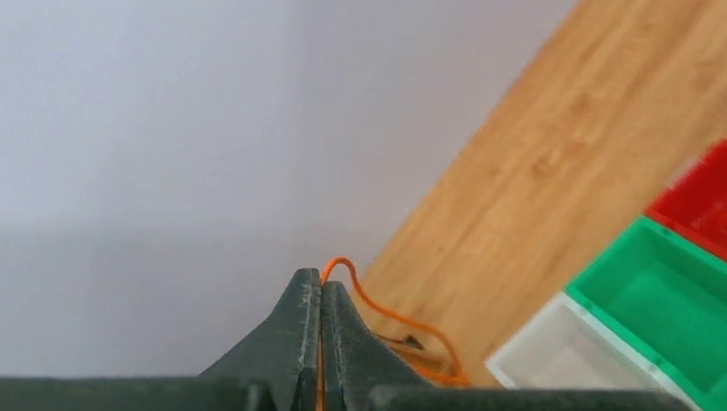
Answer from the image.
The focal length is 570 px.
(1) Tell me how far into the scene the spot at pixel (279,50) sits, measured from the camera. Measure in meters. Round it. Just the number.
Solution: 0.72
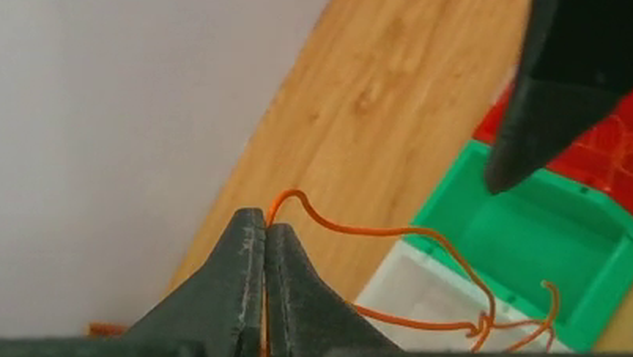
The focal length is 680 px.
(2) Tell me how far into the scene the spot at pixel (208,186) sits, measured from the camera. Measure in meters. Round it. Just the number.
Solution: 0.91
